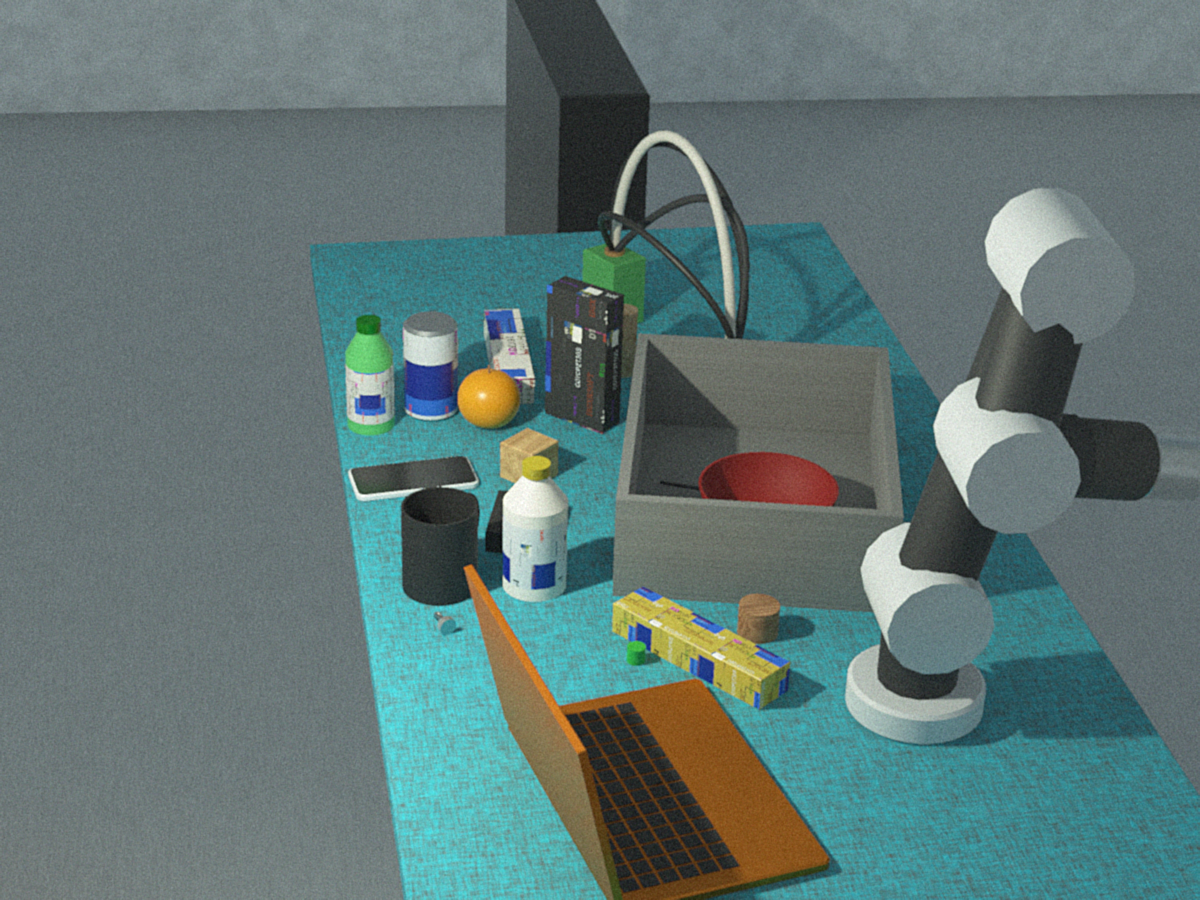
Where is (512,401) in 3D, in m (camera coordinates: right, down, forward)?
(-0.106, -0.059, 2.657)

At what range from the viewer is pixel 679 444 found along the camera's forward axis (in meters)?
2.659

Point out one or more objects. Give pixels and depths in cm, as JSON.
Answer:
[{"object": "cylinder", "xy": [758, 618], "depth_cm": 227.6}, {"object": "phone", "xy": [411, 477], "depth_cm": 256.0}]

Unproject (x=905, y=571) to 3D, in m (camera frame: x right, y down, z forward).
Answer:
(0.291, 0.116, 2.100)

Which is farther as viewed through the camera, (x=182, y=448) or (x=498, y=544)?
(x=182, y=448)

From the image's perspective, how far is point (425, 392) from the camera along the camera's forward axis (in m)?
2.674

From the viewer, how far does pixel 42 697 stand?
11.319 ft

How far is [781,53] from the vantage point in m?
5.870

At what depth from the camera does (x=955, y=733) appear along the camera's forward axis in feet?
7.037

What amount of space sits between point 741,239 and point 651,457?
0.318 metres

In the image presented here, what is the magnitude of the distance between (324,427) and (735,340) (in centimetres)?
175.0

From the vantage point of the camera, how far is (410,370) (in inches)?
105.12

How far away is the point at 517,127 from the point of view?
4009 millimetres

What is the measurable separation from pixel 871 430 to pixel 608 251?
46.9 centimetres

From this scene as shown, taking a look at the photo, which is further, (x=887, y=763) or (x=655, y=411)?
(x=655, y=411)

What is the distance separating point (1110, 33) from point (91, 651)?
3.565 metres

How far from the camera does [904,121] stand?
5.818m

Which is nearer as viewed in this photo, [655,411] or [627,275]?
[655,411]
